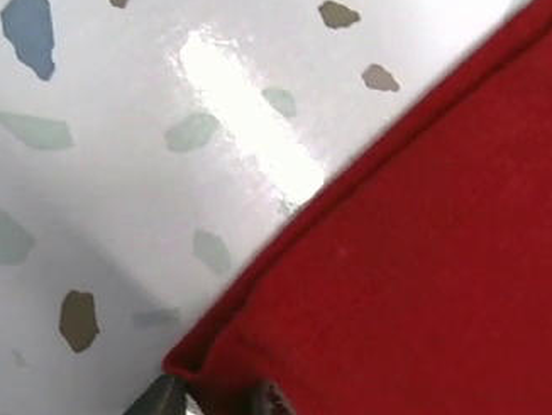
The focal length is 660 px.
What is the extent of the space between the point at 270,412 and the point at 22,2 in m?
0.087

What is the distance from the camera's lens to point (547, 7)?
0.156 meters

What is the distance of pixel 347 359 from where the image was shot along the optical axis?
157mm

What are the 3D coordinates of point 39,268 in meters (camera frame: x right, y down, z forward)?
(-0.048, 0.012, 0.132)

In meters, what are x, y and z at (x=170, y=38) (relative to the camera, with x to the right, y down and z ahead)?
(-0.021, -0.032, 0.131)

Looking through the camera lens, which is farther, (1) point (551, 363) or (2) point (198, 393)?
(1) point (551, 363)

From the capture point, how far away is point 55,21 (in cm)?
12.4

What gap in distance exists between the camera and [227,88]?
13.7cm

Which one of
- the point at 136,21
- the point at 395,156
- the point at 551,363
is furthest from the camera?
the point at 551,363

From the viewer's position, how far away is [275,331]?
0.489 ft

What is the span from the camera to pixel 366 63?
0.476 feet

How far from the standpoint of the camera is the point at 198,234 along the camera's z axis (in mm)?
141

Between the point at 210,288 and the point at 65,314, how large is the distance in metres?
0.031

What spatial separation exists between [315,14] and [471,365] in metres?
0.095

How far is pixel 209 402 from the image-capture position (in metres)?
0.147

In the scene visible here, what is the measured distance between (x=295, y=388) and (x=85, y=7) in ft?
0.307

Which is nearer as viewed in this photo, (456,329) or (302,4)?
(302,4)

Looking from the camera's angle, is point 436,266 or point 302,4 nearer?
point 302,4

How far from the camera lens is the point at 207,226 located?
141mm

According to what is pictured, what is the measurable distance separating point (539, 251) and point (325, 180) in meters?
0.062

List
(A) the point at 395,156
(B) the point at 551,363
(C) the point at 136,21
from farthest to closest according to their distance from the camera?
(B) the point at 551,363 > (A) the point at 395,156 > (C) the point at 136,21

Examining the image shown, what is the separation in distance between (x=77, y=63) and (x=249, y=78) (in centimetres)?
3.4

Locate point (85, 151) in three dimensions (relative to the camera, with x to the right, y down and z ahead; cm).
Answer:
(-3.8, -1.1, 13.0)
